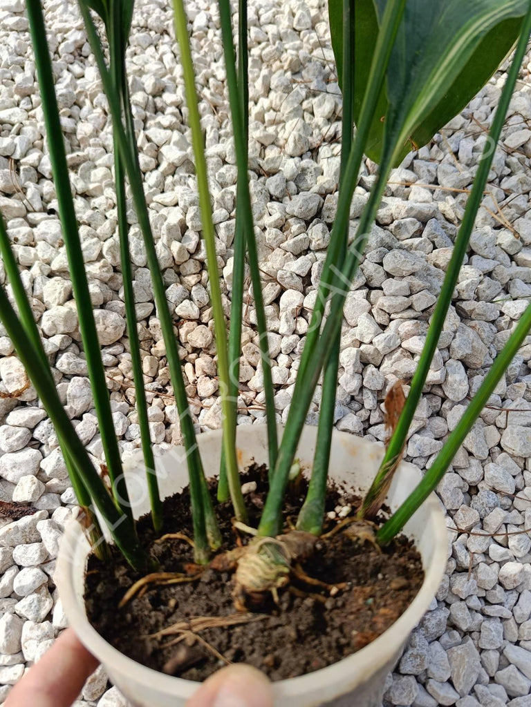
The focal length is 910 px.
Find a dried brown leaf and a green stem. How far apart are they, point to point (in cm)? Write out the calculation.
Dried brown leaf: pixel (393, 407), depth ≈ 40.0 cm
Green stem: pixel (126, 278), depth ≈ 35.2 cm
Difference across the image ≈ 12.2 cm
Depth difference = 40.0 − 35.2 = 4.8 cm
Total distance = √(difference across the image² + depth difference²) = √(12.2² + 4.8²) = 13.1 cm
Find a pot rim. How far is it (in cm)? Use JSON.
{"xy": [281, 685], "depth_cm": 29.9}
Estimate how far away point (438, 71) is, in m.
0.321
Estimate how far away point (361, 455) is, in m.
0.415
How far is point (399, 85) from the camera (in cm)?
32.8
